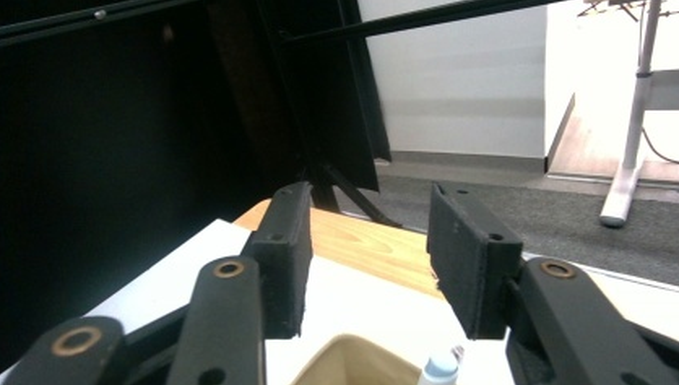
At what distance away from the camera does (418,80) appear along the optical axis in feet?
5.309

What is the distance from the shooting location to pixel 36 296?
899 millimetres

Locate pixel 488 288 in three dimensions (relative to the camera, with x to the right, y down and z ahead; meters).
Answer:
(0.032, 0.020, 0.075)

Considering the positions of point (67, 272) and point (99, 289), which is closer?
point (67, 272)

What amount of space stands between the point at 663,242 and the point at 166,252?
1560mm

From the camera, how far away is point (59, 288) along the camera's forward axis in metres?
0.936

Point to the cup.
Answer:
(353,363)

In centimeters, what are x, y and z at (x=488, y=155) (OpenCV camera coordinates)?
(68.6, -17.3, 162.5)

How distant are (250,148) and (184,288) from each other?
0.993 m

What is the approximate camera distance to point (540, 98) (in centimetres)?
138.2

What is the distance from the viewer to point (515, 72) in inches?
54.26

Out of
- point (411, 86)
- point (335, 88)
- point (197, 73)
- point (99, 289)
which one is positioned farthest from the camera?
point (411, 86)

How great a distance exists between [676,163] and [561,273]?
1.779m

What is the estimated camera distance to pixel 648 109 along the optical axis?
1.220m

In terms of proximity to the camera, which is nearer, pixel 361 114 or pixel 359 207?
pixel 361 114

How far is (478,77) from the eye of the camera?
1463 millimetres

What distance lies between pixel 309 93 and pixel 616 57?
7.338ft

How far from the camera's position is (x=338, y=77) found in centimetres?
131.1
